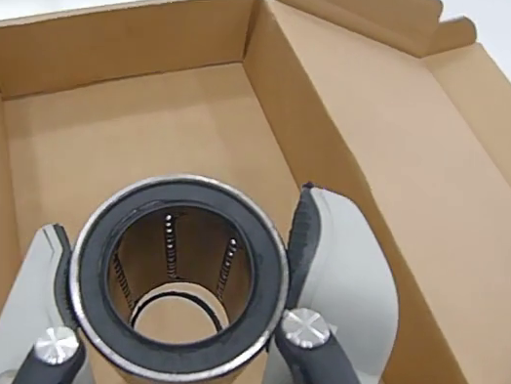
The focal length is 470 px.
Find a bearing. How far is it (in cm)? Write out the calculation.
Position in the image: (176, 355)
Opposite edges: (103, 356), (255, 204)
Size in the image = sqrt((255 - 103)^2 + (356 - 204)^2) = 215 px
Real size ≈ 5.0 cm
Depth = focal length * real size / size in the image = 470 * 5.0 / 215 = 10.9 cm
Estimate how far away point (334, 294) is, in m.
0.099
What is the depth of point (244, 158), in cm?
35.7
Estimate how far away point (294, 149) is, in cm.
34.3
